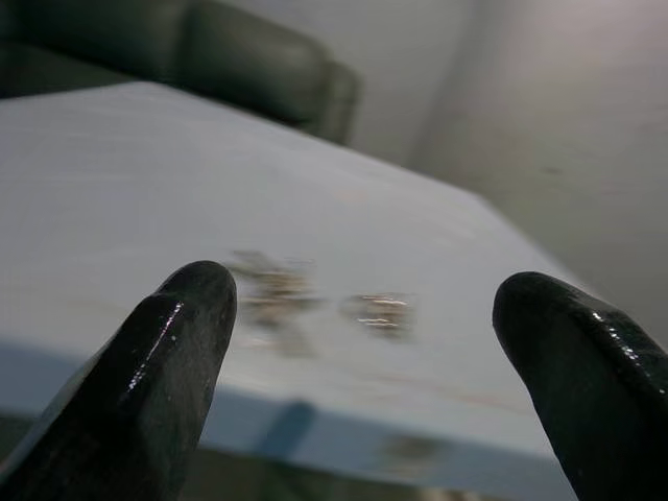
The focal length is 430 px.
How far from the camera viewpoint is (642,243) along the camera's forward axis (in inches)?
32.14

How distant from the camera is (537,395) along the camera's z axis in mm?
86

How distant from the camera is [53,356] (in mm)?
188

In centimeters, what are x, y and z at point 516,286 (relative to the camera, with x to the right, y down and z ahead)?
(3.9, 0.8, 9.4)

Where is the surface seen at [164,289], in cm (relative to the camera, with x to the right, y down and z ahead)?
(-3.5, 0.8, 8.3)

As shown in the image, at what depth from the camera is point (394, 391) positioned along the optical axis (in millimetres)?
251

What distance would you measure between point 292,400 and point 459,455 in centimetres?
9.5

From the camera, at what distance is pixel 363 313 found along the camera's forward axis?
316mm

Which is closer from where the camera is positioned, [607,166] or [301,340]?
[301,340]

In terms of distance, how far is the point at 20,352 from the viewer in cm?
18.8

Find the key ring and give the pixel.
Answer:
[378,314]

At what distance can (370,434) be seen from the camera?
0.726ft

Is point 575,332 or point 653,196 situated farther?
point 653,196

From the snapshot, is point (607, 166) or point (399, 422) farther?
point (607, 166)

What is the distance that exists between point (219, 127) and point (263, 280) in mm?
508

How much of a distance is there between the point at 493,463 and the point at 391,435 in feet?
0.197

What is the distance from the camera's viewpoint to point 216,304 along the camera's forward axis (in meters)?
0.087

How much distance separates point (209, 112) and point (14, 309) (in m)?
0.653

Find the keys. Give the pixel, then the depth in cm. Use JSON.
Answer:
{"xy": [273, 287], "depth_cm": 30.3}
